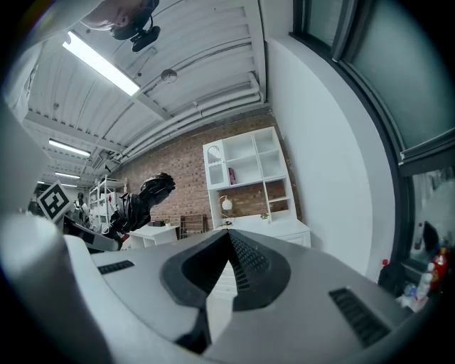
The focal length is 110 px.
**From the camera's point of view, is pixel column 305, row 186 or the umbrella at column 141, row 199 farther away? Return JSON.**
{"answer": "pixel column 305, row 186"}

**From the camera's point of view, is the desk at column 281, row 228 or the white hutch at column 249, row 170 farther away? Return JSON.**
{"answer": "white hutch"}

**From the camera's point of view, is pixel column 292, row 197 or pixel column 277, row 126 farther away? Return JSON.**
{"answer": "pixel column 277, row 126"}

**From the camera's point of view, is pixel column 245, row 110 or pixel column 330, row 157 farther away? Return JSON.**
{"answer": "pixel column 245, row 110"}

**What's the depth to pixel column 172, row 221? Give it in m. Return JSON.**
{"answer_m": 1.83}

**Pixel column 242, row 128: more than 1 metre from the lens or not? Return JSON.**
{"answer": true}

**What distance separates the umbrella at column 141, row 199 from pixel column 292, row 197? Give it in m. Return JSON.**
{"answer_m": 1.27}

